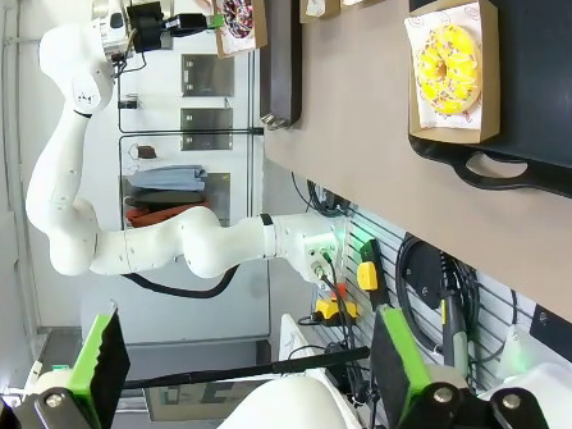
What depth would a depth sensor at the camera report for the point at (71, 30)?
Approximately 73 cm.
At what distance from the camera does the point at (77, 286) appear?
Approximately 430 cm.
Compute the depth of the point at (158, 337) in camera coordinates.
Approximately 453 cm.
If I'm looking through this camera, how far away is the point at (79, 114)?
Approximately 80 cm.
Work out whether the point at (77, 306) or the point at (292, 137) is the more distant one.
The point at (77, 306).
